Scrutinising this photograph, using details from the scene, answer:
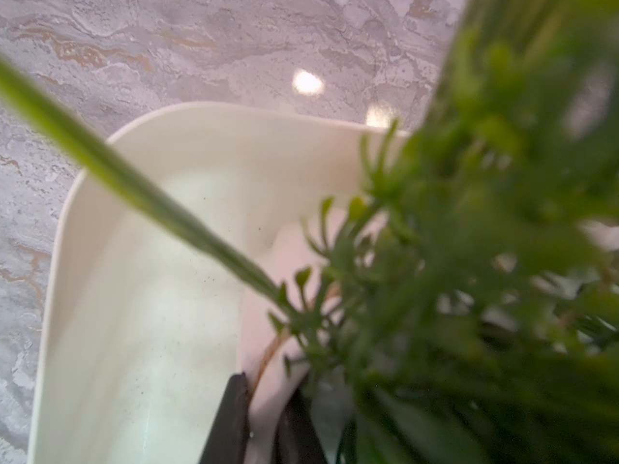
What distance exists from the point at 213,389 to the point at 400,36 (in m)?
0.223

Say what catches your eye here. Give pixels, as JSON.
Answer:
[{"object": "storage box", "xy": [64, 230]}, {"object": "held pot", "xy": [255, 315]}]

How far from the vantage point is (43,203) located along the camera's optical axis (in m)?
0.158

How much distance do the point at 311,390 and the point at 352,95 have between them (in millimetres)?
159

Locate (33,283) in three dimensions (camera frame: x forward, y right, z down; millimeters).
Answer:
(159, -150, 26)

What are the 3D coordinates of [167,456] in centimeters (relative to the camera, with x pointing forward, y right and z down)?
(17.9, -7.9, 11.5)

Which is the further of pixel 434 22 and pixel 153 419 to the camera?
pixel 434 22

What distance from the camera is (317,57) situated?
18.9 centimetres

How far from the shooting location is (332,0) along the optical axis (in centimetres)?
18.9

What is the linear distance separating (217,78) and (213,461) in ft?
0.557

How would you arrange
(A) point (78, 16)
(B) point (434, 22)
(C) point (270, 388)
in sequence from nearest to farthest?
(C) point (270, 388)
(A) point (78, 16)
(B) point (434, 22)

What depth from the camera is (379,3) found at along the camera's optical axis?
0.196 metres

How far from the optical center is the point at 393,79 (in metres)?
0.200

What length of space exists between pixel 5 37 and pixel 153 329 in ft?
0.560

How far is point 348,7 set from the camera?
0.191m

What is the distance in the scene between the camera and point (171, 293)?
174 millimetres

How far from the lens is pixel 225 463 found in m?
0.065

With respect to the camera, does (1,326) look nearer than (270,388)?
No
